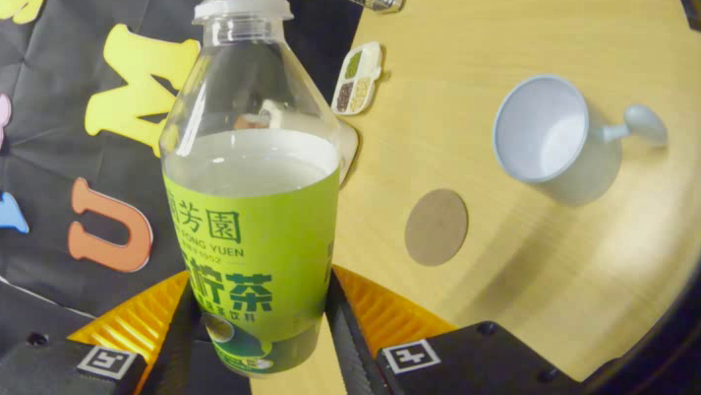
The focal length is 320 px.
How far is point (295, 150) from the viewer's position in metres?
0.089

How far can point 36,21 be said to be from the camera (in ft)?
1.355

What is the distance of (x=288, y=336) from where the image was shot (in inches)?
4.84

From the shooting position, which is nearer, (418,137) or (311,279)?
(311,279)

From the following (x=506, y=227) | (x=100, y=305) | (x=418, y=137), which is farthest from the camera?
(x=100, y=305)

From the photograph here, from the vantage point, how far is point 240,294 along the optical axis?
0.334 ft

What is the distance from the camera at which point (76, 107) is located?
588 millimetres

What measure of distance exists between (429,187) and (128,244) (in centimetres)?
84.5

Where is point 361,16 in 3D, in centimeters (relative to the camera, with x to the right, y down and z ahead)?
(6.2, -55.8, 74.3)

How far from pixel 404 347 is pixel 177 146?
9.7 centimetres

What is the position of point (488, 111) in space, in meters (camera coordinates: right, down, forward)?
(0.167, -0.102, 0.333)

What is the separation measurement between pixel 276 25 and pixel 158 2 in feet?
2.731

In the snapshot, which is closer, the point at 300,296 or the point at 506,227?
the point at 300,296

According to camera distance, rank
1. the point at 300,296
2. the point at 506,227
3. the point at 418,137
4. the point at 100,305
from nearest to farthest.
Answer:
the point at 300,296 → the point at 506,227 → the point at 418,137 → the point at 100,305

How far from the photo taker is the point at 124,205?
730 mm

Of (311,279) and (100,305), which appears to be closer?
(311,279)

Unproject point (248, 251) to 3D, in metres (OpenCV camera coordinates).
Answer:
(-0.030, 0.020, 0.093)

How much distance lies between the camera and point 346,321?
108 mm

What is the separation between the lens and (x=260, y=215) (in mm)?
88

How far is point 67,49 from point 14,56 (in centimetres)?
22.7

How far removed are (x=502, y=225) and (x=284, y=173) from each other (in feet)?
0.891

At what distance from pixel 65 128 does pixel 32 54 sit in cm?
30.1

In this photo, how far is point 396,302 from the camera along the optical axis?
0.389 ft
